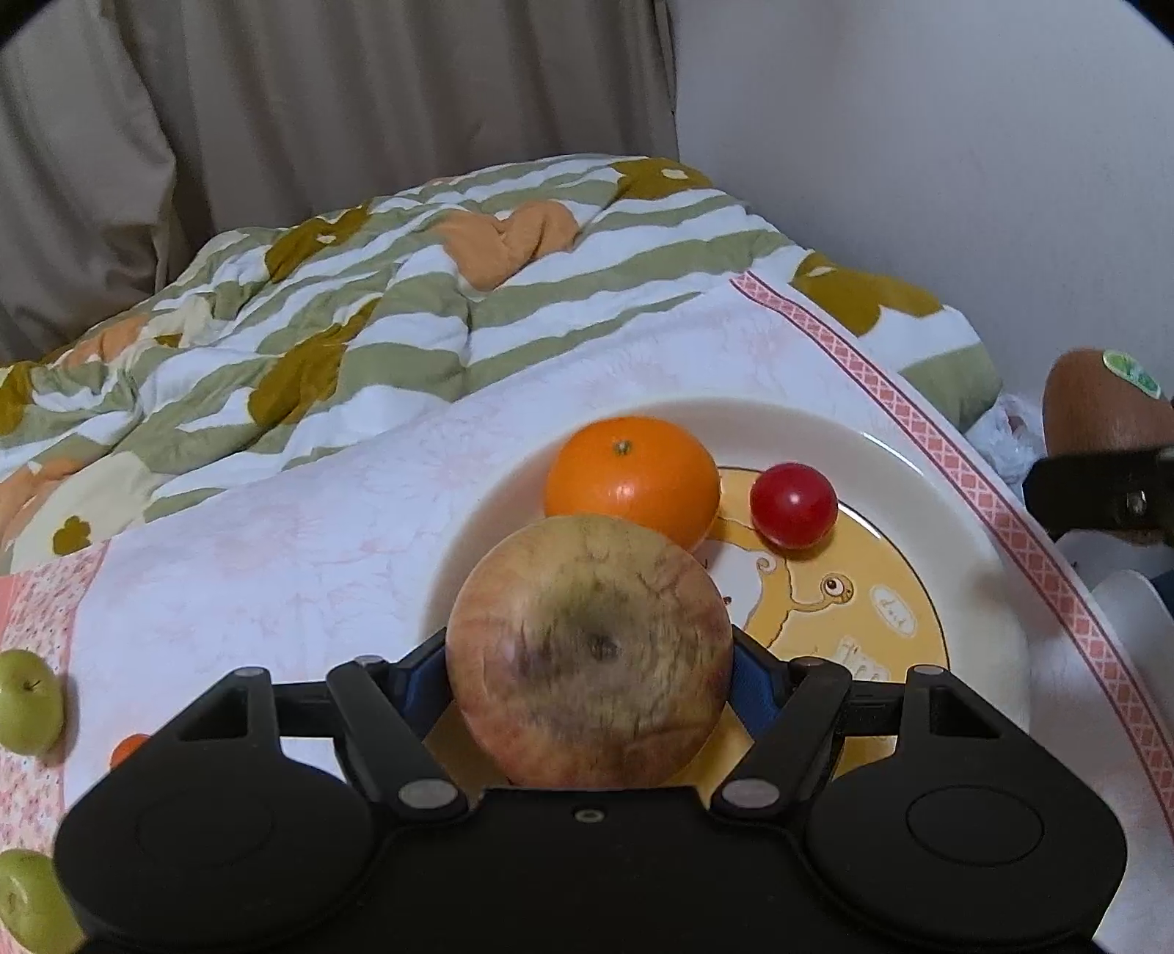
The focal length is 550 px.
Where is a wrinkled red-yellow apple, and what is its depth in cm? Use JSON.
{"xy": [588, 649], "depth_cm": 11.2}
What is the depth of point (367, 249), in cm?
79.6
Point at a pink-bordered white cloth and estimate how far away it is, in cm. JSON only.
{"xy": [293, 535], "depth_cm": 22.8}
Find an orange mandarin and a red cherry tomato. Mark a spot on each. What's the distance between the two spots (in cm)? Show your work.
Orange mandarin: at (632, 481), depth ≈ 17.0 cm
Red cherry tomato: at (793, 505), depth ≈ 18.5 cm
Difference across the image ≈ 5.9 cm
Depth difference = 18.5 − 17.0 = 1.5 cm
Distance = √(difference across the image² + depth difference²) = √(5.9² + 1.5²) = 6.1 cm
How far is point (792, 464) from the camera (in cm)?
19.3
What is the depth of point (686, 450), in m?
0.18
